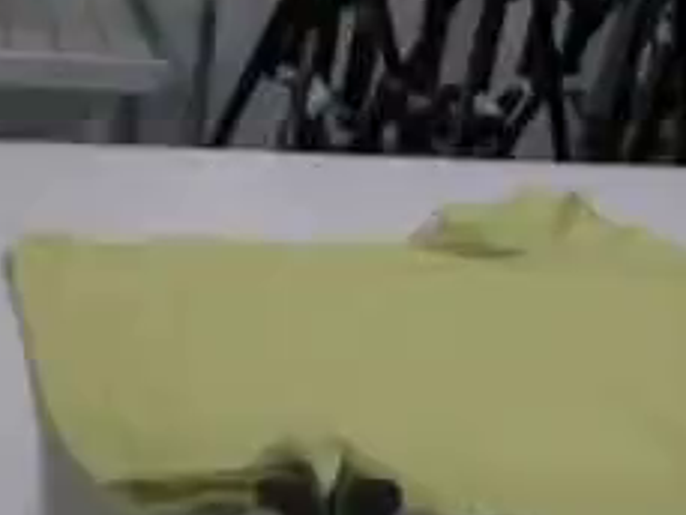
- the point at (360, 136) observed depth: 51.4 in
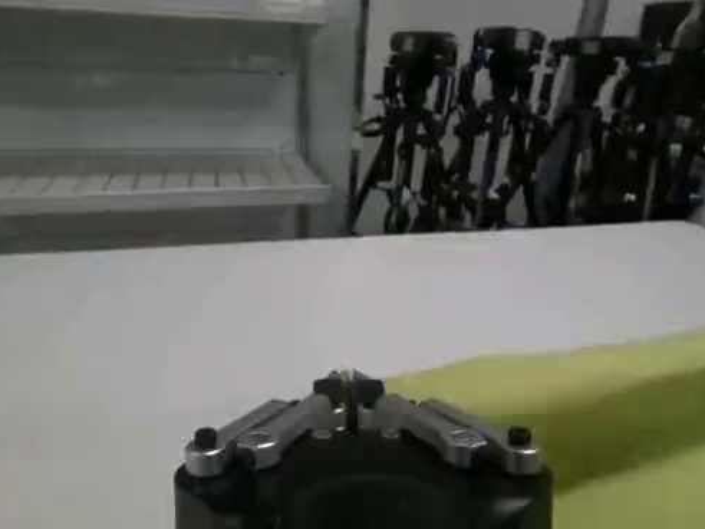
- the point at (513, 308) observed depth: 19.2 in
